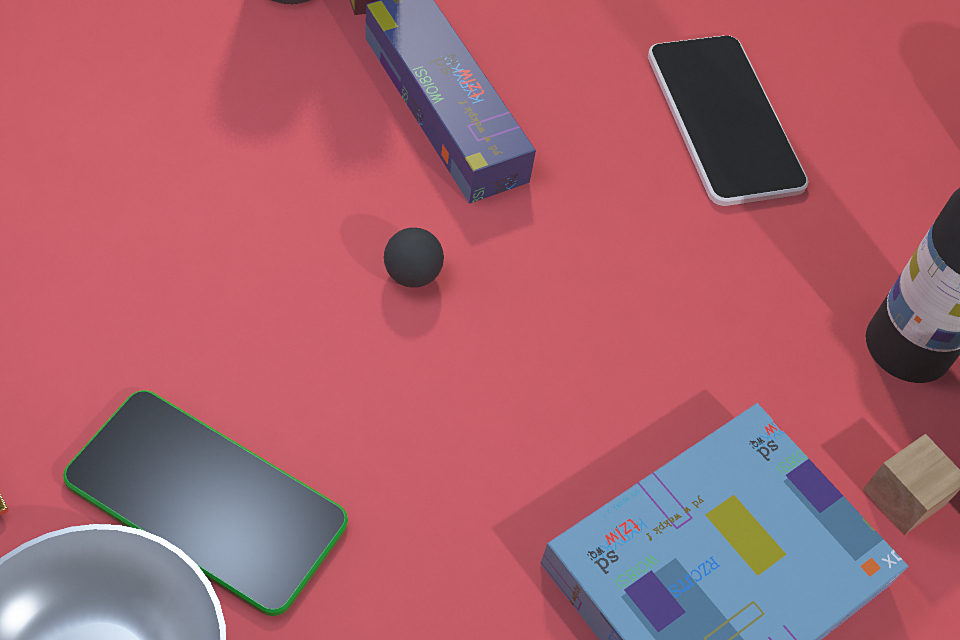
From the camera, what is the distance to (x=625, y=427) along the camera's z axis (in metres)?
0.801

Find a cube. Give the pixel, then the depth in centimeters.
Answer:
(914,484), 75.6 centimeters

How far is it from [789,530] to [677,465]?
7.4cm

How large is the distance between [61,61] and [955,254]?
633 millimetres

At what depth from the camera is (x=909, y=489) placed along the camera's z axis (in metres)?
0.753

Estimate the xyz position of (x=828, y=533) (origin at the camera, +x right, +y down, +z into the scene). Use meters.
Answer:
(0.204, 0.125, 0.738)

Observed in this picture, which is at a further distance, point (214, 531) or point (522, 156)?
point (522, 156)

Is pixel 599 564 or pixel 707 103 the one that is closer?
pixel 599 564

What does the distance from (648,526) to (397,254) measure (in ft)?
0.780

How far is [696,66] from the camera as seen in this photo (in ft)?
3.188

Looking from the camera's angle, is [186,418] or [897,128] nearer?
[186,418]

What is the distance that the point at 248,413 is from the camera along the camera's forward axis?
0.782 metres

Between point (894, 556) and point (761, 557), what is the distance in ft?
0.262

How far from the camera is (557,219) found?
2.913 feet

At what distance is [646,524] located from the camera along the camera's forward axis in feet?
2.396

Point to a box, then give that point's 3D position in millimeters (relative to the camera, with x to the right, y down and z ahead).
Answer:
(449,97), at (-22, -157, 892)

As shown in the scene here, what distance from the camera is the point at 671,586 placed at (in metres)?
0.711

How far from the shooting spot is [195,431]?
0.763 meters

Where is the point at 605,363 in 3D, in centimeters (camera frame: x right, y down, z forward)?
(8.2, 2.9, 82.6)
